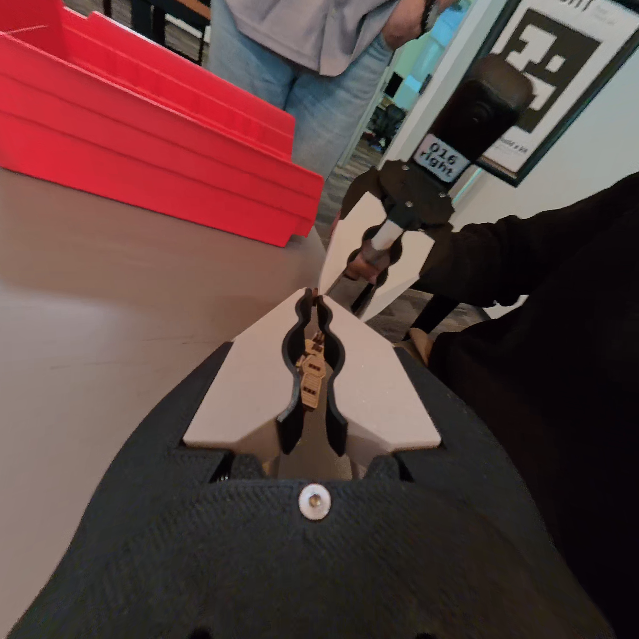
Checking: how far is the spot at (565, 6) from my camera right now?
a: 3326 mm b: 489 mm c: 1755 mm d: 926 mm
b: 489 mm
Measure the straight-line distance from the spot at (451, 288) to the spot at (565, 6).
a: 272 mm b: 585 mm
b: 585 mm
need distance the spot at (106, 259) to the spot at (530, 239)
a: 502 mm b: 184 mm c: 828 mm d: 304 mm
a: 502 mm
